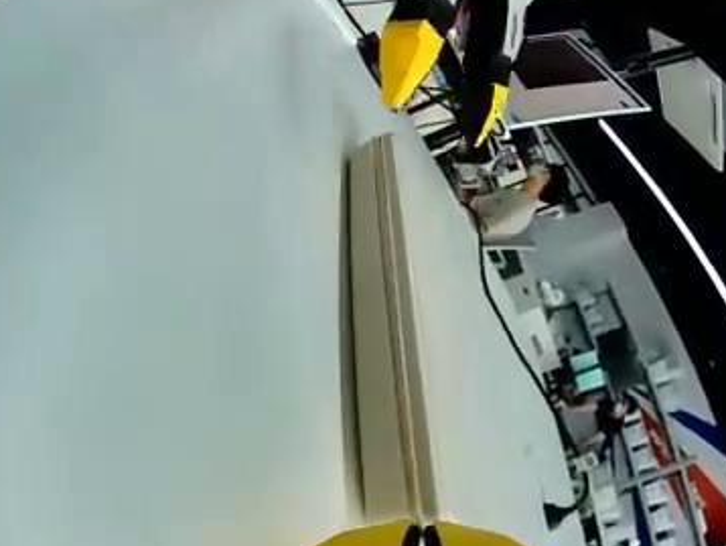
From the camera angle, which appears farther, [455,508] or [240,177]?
[455,508]

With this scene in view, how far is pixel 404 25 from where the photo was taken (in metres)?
0.192

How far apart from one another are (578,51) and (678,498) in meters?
4.765

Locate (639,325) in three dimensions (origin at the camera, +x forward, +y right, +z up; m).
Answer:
(4.461, 3.388, -0.570)

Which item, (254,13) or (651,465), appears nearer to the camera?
(254,13)

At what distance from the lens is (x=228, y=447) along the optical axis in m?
0.099

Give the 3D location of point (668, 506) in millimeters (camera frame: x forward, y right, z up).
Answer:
(3186, 3203, -2420)

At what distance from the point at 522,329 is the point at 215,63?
0.932m

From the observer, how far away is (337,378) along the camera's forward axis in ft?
0.529

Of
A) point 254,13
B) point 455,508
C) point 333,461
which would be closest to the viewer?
point 333,461

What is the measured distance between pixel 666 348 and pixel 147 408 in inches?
219.10

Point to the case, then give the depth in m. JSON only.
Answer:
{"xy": [390, 331], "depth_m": 0.175}

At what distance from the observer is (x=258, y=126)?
18.2 centimetres

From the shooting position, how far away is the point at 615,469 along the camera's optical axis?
373.6cm

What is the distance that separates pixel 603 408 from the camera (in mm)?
3881

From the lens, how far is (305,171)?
0.211 m

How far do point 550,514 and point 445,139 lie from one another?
0.673m

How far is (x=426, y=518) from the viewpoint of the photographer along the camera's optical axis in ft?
0.404
